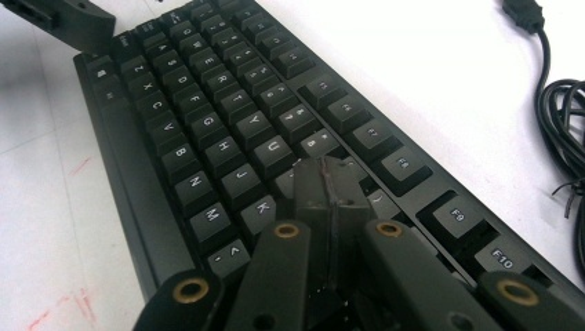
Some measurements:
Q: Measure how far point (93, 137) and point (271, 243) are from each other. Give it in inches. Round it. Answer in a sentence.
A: My estimate is 7 inches.
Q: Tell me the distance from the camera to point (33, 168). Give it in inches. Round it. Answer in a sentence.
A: The depth is 7 inches.
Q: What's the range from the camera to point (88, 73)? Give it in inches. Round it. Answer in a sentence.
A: It's about 7 inches away.
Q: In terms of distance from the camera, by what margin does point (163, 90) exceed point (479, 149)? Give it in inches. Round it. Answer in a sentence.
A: I'd say 1 inch.
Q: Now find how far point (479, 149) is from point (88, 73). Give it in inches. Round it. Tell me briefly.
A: Looks like 9 inches.
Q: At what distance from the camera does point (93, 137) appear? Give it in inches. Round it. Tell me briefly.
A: Around 7 inches.
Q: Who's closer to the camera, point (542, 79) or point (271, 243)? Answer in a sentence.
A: Point (271, 243) is in front.
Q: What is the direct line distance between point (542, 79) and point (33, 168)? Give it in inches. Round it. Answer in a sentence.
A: It's about 11 inches.
